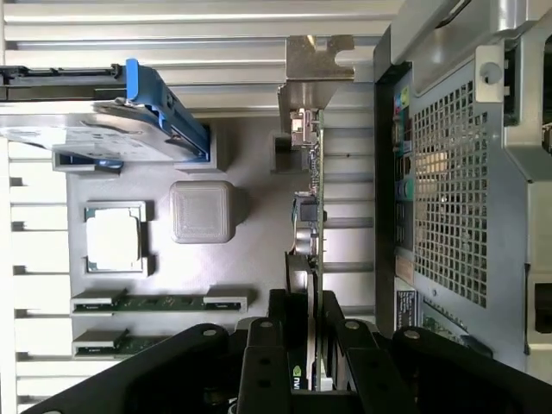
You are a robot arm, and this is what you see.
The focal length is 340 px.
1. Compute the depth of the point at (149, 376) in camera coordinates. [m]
Close to 0.083 m.
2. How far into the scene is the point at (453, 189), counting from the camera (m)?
Somewhere near 0.191 m.
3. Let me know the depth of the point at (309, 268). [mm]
Depth: 148 mm.
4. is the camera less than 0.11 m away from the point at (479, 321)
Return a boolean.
false
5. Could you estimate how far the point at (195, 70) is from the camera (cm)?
About 29.9 cm from the camera.
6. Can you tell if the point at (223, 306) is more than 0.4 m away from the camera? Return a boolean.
false
